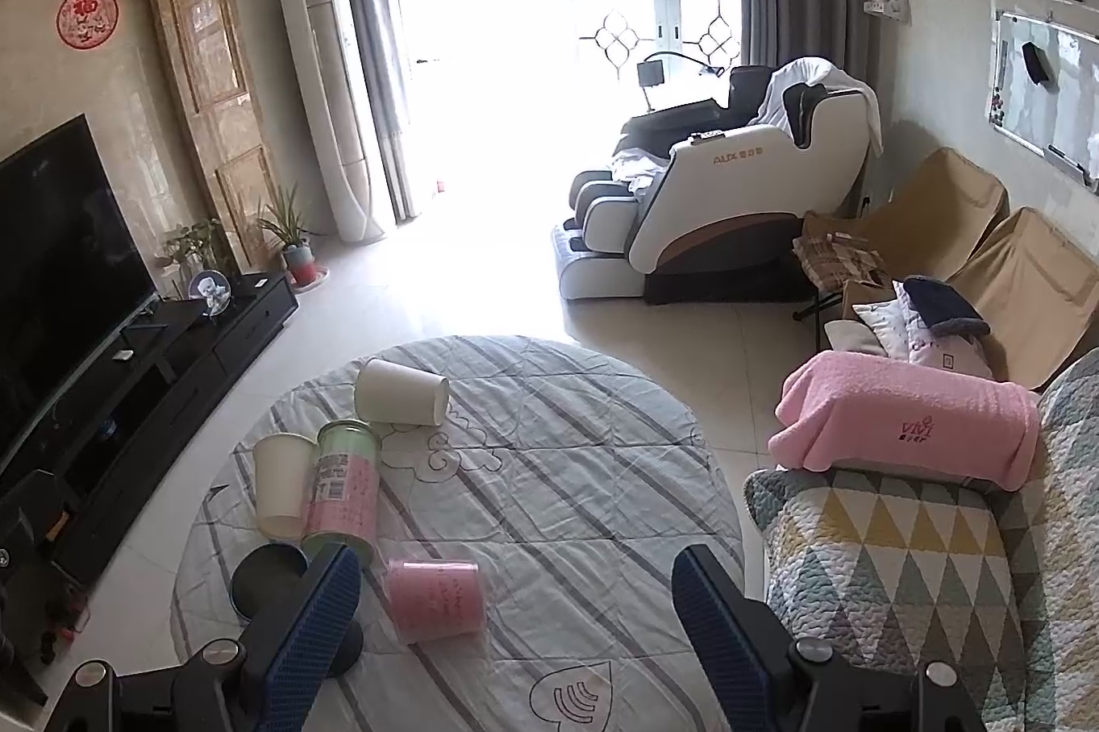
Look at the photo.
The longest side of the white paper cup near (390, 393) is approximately 4 inches.
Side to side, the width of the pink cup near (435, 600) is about 3 inches.
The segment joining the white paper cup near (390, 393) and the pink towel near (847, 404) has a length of 29 inches.
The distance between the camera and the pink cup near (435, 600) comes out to 13 inches.
